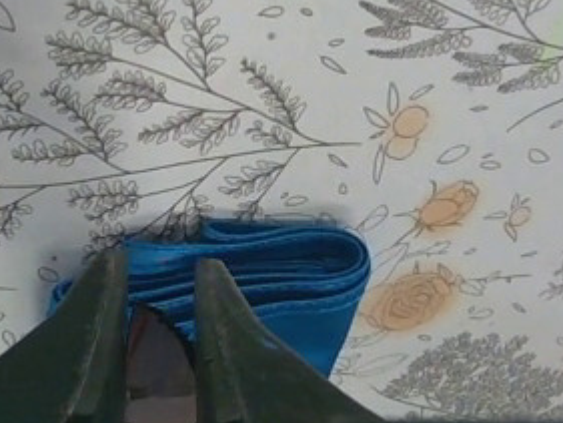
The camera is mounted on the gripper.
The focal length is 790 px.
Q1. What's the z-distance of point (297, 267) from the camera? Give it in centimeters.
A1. 22.7

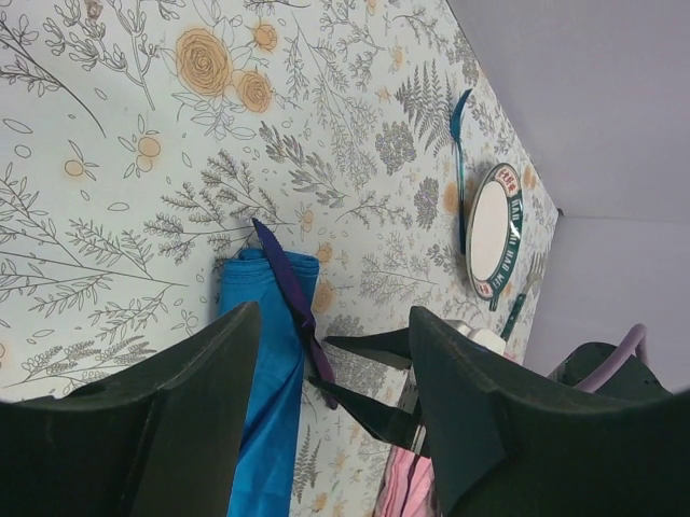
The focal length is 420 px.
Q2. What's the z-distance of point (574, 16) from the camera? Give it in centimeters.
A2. 45.0

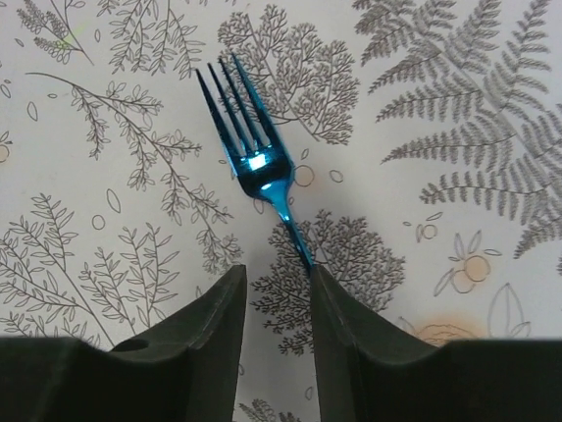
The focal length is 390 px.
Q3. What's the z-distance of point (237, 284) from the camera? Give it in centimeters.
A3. 12.0

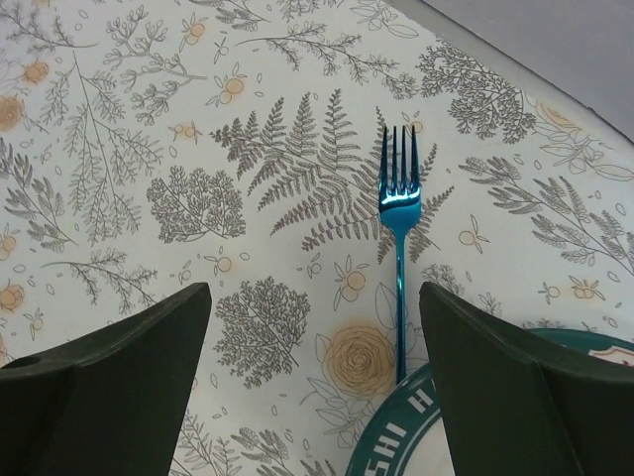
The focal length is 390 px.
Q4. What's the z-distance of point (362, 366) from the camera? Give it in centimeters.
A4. 21.4

